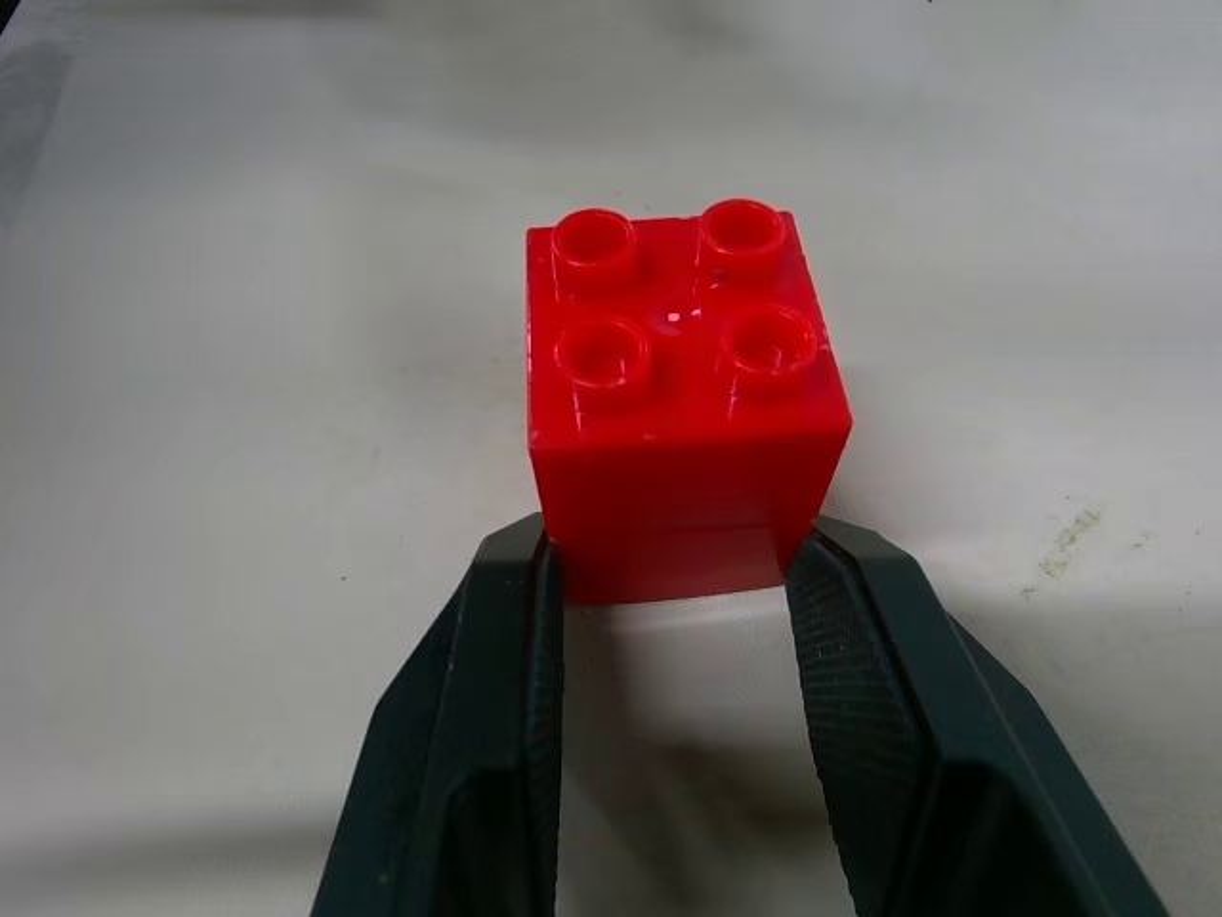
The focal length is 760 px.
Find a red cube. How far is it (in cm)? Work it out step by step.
Location: (690, 419)
Endpoints: (528, 411), (843, 390)
Span in pixels = sqrt((843 - 528)**2 + (411 - 390)**2) = 316 px
Real span ~ 3.0 cm
Distance from the camera = focal length * real span / span in pixels = 760 * 3.0 / 316 = 7.2 cm
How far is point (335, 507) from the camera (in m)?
0.11
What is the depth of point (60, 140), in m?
0.16
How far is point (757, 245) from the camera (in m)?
0.08
